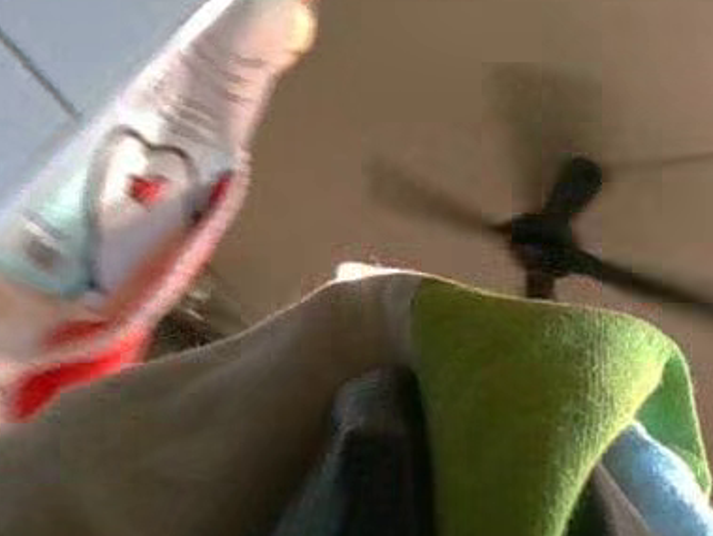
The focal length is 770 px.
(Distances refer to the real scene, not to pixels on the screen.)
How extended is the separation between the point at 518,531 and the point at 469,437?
0.01m

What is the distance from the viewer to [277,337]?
11.2cm

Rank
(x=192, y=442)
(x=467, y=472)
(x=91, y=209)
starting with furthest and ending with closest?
(x=91, y=209), (x=192, y=442), (x=467, y=472)

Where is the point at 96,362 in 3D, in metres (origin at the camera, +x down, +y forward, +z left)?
(0.059, 0.462, 0.159)

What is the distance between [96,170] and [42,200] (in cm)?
3.4

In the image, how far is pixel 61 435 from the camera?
102 millimetres

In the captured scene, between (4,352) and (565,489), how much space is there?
41.3 cm

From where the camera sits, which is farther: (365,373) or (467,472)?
(365,373)

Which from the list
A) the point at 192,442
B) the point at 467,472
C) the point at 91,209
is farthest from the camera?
the point at 91,209

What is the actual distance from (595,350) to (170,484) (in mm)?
52

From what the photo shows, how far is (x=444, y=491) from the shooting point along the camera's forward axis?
0.223 feet

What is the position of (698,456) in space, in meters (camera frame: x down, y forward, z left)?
(0.029, 0.112, -0.052)

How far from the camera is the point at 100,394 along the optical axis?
0.370 feet

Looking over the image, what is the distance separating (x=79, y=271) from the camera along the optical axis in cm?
40.4

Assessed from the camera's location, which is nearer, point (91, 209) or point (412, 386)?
point (412, 386)

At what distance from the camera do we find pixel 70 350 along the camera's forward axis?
42.1cm

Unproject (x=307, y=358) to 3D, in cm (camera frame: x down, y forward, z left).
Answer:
(1.3, 10.7, 0.7)

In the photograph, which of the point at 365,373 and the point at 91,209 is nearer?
the point at 365,373

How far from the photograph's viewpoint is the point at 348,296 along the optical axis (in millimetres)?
114

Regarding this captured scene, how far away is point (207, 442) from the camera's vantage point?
9.6 cm

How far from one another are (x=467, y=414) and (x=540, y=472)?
0.01 metres

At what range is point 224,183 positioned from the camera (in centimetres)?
44.9
